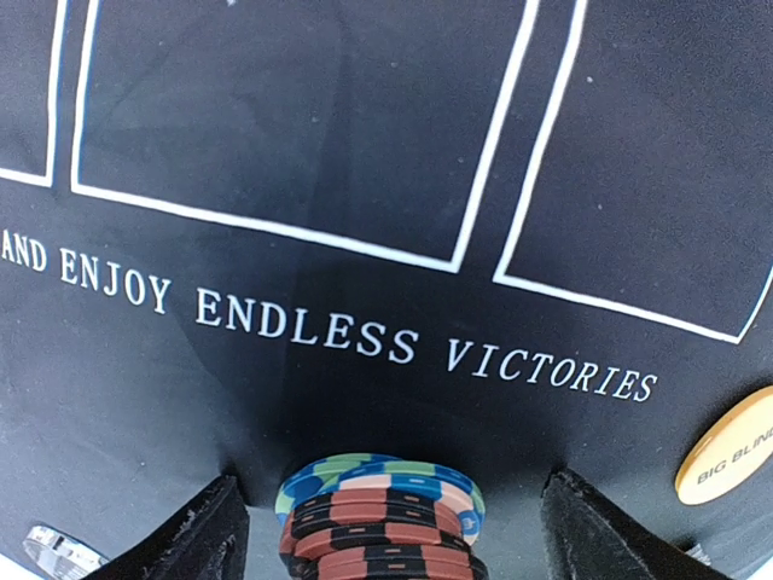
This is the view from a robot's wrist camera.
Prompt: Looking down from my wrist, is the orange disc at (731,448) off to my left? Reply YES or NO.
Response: NO

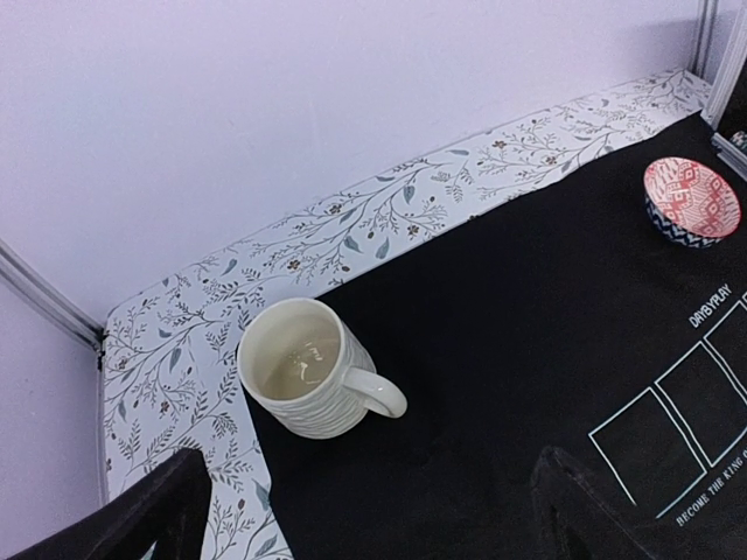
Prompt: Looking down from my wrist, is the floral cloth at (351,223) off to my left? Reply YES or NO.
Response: YES

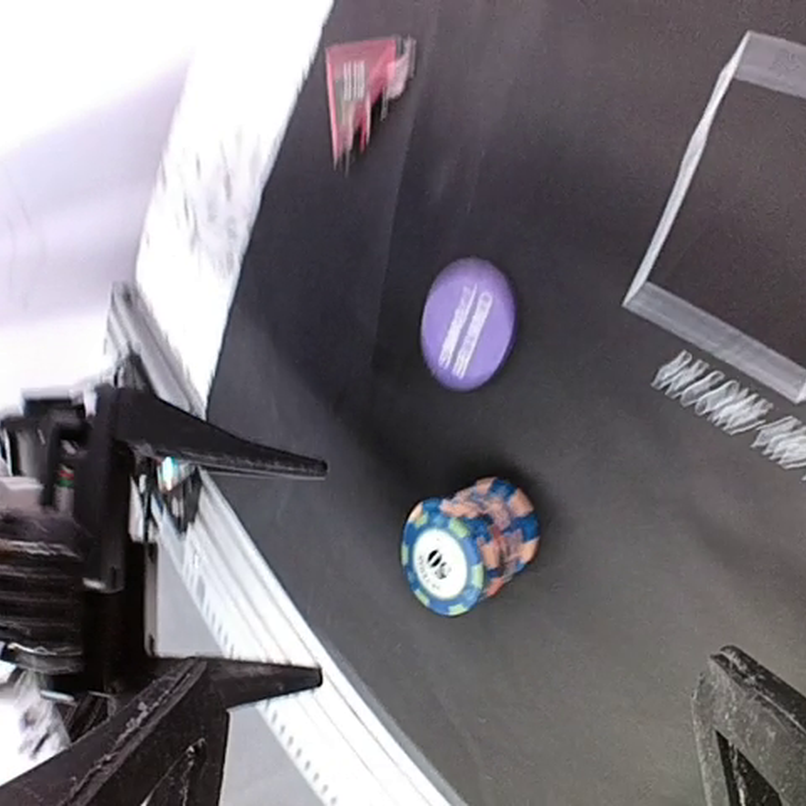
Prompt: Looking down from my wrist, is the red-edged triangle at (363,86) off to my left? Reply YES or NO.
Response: YES

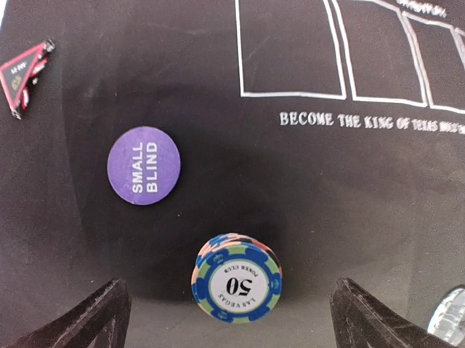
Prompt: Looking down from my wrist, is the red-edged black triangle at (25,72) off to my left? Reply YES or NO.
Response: YES

